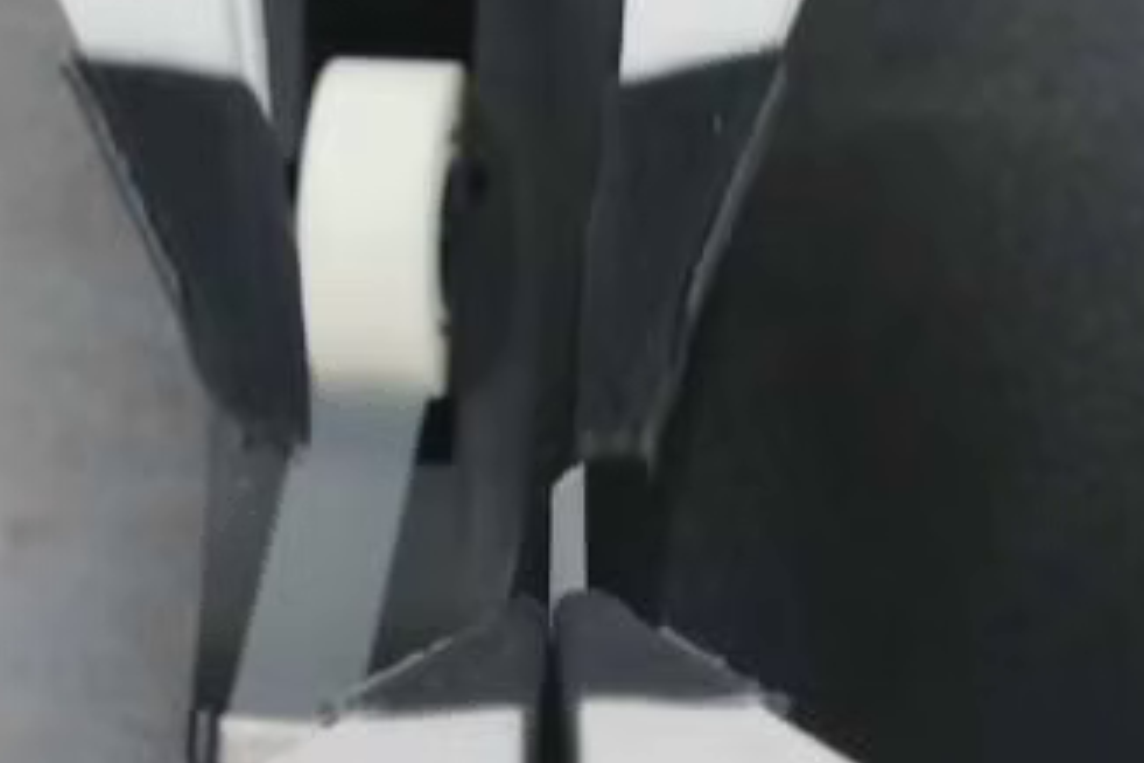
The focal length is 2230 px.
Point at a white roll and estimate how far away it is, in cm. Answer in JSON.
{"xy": [383, 113], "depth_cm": 33.0}
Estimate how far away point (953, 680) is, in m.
0.38
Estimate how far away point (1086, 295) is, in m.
0.38
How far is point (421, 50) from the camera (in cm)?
34.8
